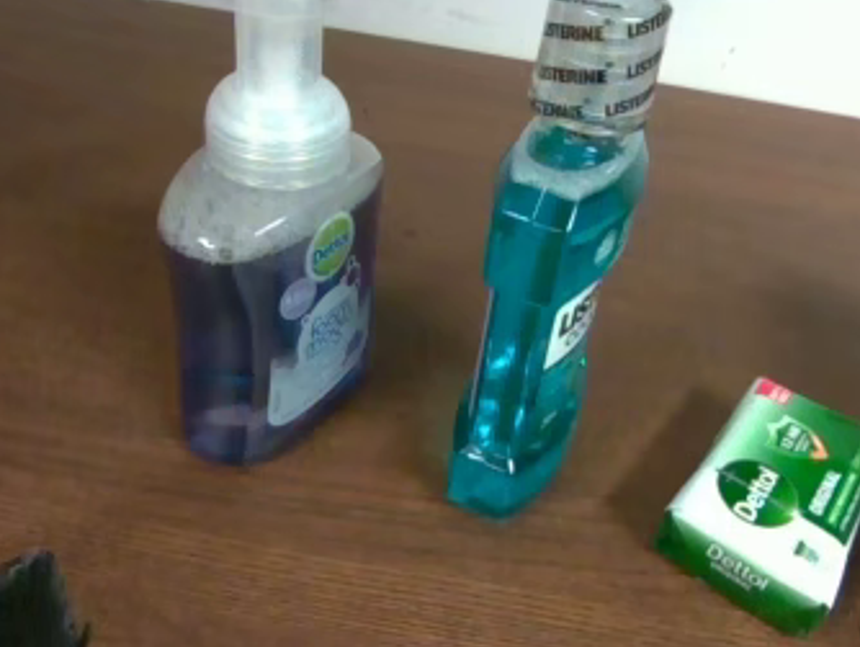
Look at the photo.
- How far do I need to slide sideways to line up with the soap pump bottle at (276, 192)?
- It's 5.8 centimeters to the left.
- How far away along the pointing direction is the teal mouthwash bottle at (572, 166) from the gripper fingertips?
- 13.6 centimeters ahead.
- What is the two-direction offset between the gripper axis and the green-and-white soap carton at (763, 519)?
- Go 9.2 centimeters to the right and 11.3 centimeters down.
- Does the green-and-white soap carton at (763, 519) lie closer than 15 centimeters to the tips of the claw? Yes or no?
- no
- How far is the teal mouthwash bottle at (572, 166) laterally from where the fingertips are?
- About 2.3 centimeters to the right.
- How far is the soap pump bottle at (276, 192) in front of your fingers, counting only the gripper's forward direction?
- 15.4 centimeters ahead.
